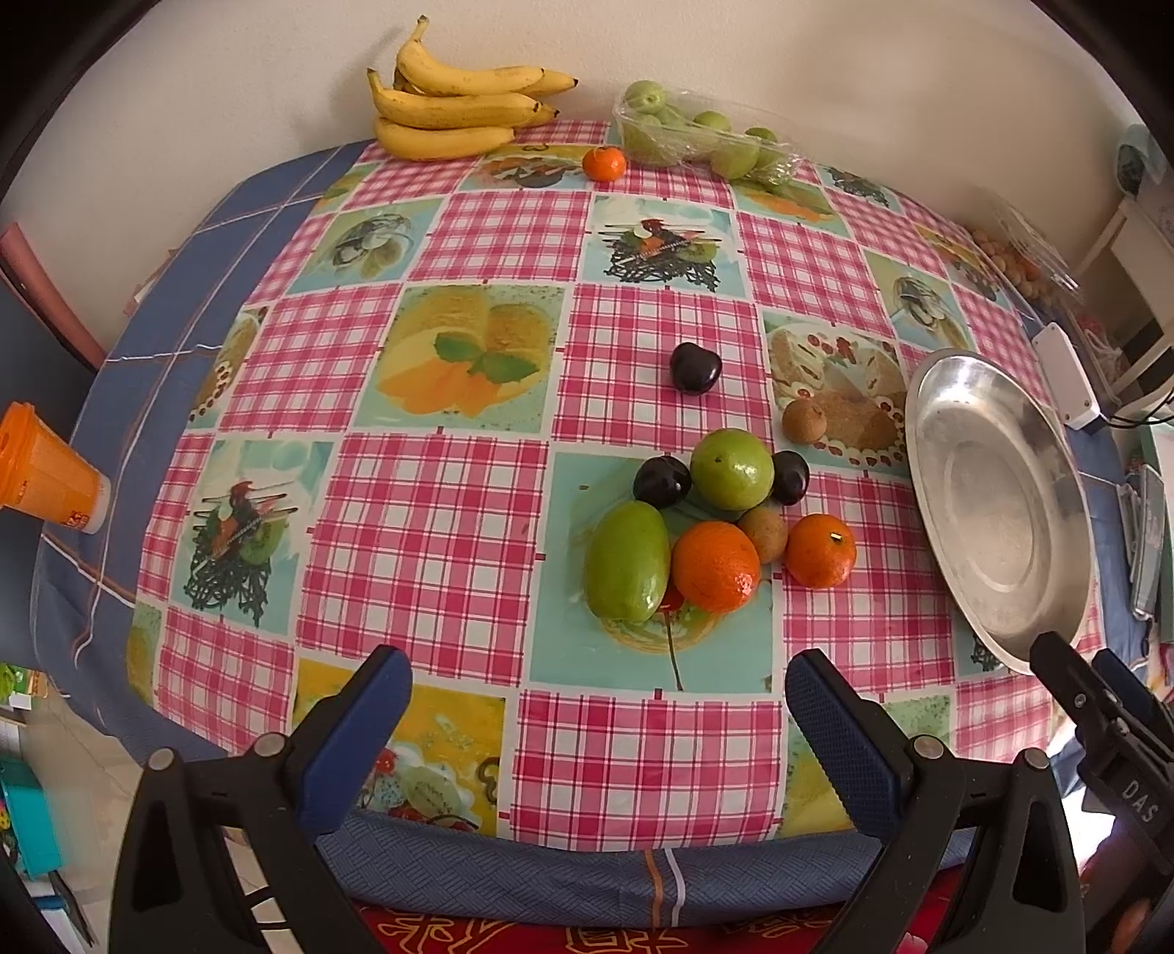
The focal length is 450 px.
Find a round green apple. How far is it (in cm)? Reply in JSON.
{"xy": [732, 470], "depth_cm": 18.5}
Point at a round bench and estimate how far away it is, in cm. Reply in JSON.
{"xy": [456, 514], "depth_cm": 21.8}
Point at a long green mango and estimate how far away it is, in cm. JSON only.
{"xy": [628, 562], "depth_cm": 18.0}
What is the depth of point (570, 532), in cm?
21.7
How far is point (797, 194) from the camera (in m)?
0.337
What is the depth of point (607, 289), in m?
0.272
